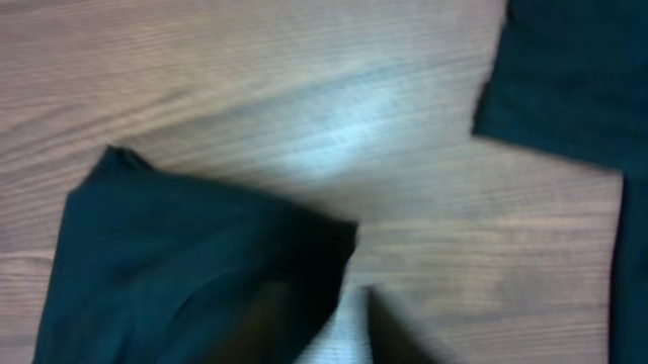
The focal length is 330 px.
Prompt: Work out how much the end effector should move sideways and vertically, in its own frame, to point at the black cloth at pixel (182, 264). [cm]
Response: left: 10.7 / down: 9.2

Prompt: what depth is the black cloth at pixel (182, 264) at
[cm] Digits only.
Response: 25.1

